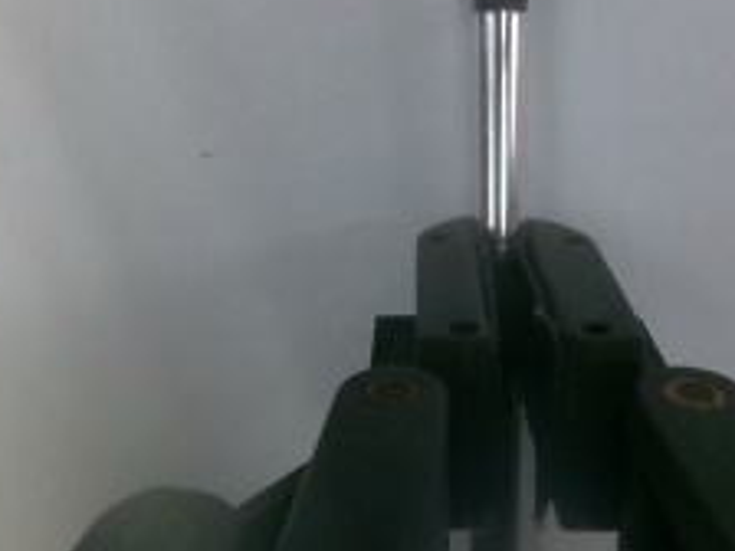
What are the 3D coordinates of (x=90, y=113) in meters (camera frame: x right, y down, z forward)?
(-0.043, -0.026, 0.114)

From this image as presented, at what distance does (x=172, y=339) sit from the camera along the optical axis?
0.119 metres

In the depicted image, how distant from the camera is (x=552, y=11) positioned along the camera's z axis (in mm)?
100

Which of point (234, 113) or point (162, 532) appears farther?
point (234, 113)

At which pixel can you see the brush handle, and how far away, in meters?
(500, 227), 0.096 meters

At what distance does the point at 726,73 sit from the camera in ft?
0.321

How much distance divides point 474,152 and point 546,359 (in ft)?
0.134

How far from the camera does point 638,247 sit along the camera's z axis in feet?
0.343

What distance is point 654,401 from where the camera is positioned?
0.065 meters

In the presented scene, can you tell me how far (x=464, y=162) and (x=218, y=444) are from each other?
0.201 feet

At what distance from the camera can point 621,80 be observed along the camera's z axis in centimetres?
10.0

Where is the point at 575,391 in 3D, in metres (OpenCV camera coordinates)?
(0.021, 0.012, 0.070)

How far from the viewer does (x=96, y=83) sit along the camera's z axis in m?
0.113

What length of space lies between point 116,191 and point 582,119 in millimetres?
73

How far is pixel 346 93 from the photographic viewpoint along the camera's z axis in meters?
0.107

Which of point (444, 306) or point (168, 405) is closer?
point (444, 306)

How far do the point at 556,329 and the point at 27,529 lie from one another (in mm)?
104

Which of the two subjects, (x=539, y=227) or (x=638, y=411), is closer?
(x=638, y=411)
